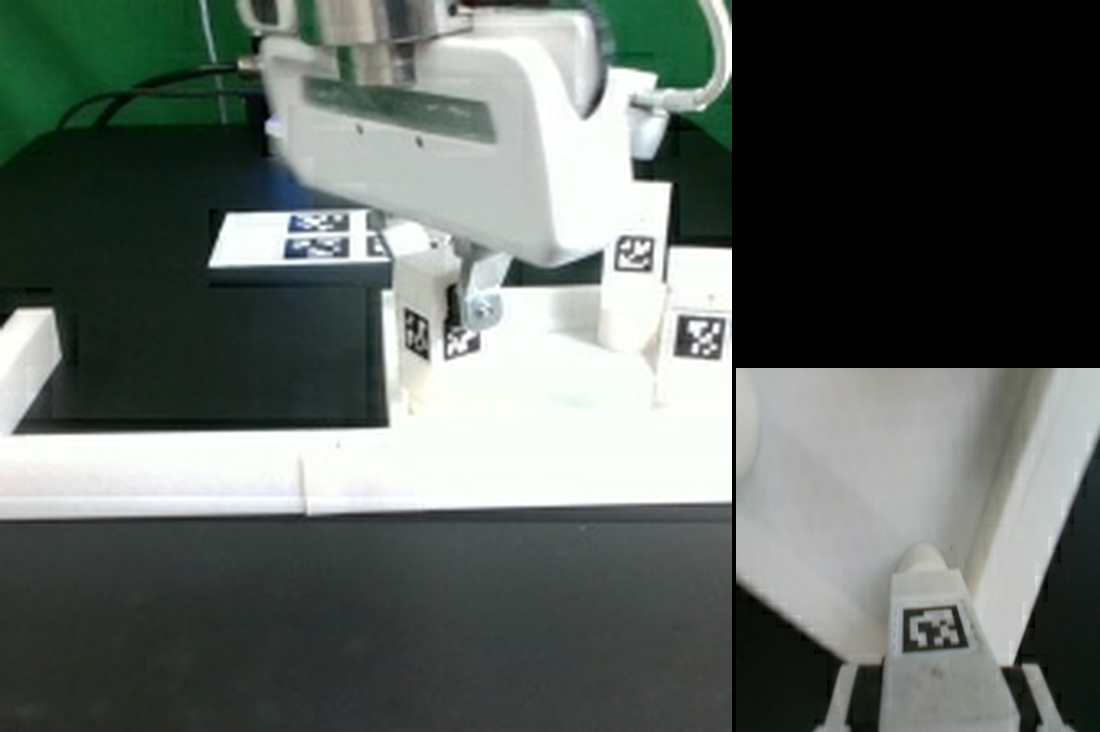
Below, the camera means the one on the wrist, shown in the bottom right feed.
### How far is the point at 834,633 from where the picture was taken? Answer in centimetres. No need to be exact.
12 cm

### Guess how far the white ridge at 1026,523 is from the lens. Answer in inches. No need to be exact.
5 in

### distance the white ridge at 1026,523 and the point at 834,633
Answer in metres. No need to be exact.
0.10 m

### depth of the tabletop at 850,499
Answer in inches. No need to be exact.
6 in

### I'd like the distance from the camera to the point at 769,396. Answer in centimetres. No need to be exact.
13 cm

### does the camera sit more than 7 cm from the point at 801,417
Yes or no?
Yes

